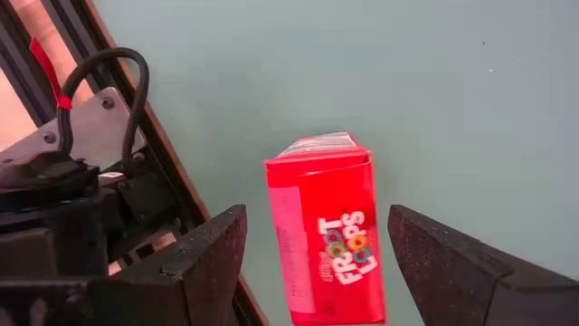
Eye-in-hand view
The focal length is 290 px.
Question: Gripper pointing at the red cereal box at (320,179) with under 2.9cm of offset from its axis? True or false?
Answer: True.

